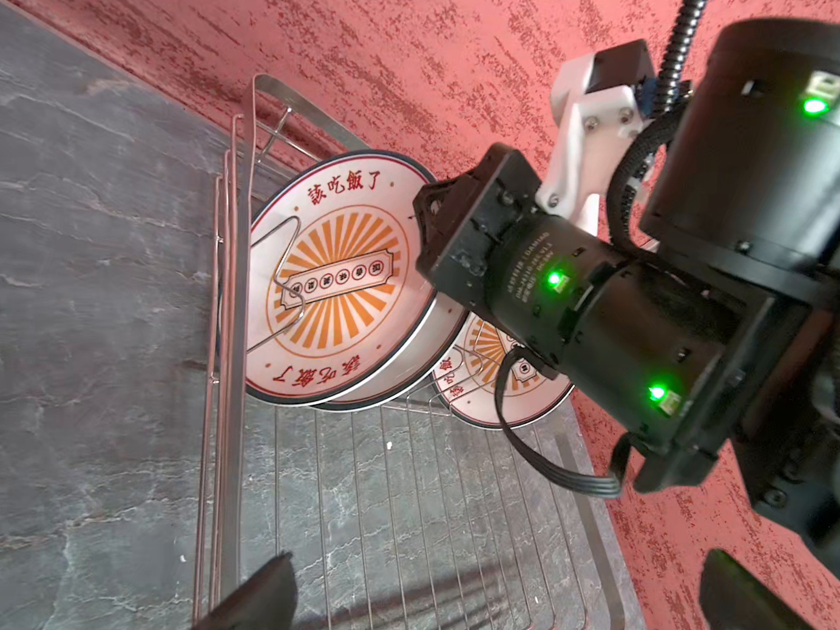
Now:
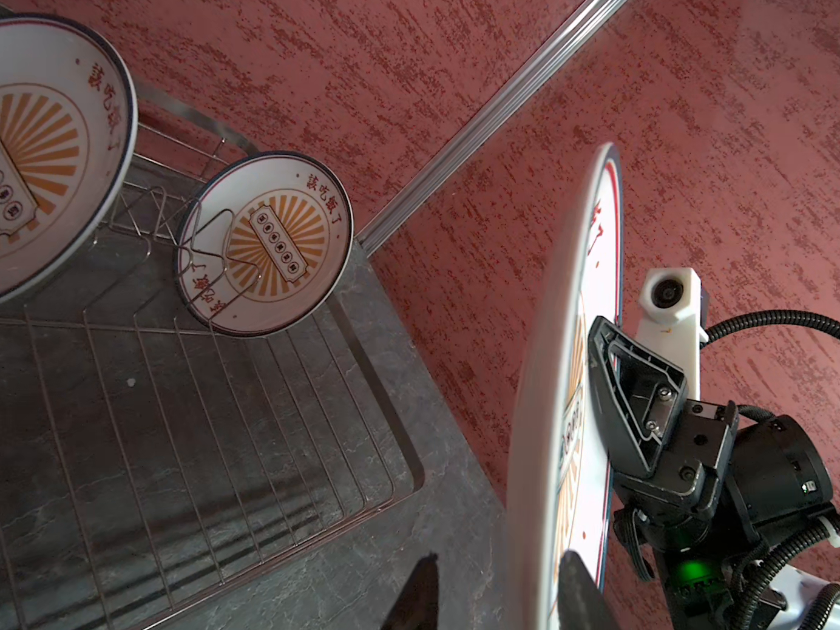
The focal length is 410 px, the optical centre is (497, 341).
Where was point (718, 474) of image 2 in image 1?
moved
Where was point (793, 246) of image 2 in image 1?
out of view
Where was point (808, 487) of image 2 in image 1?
moved
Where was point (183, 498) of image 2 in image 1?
[411, 566]
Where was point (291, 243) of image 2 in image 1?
hidden
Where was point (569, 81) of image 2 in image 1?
hidden
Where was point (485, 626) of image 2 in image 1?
out of view
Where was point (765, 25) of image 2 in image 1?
out of view
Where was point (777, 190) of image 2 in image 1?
out of view
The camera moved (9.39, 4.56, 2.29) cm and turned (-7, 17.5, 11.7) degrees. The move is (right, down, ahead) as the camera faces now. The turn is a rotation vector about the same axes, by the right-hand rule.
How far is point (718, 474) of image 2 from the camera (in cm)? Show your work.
Same point in image 1: it moved, so can't triangulate
Depth by eye ≈ 21.8 cm
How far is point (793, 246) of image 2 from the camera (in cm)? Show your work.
Same point in image 1: out of view, so can't triangulate
Depth by eye ≈ 61.0 cm
